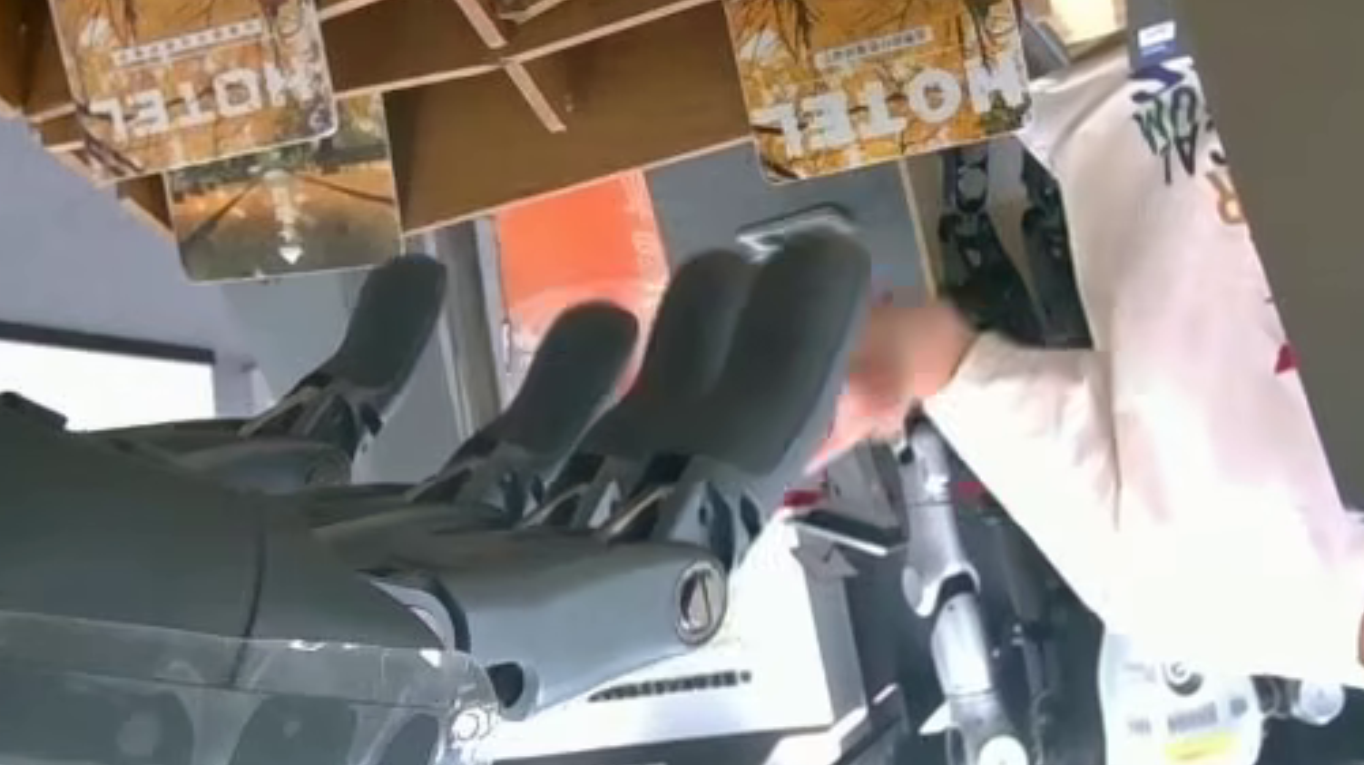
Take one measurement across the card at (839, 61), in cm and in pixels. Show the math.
Real size: about 5.3 cm
Endpoints: (744, 84), (1017, 21)
Size in pixels = sqrt((1017 - 744)^2 + (84 - 21)^2) = 280 px
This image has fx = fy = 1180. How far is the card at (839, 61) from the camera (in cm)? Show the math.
Depth = focal length * real size / size in pixels = 1180 * 5.3 / 280 = 22.3 cm
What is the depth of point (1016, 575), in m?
2.010
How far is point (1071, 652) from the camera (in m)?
1.925
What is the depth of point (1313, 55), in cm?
32.6
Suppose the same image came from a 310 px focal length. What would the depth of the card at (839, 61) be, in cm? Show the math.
Depth = focal length * real size / size in pixels = 310 * 5.3 / 280 = 5.9 cm
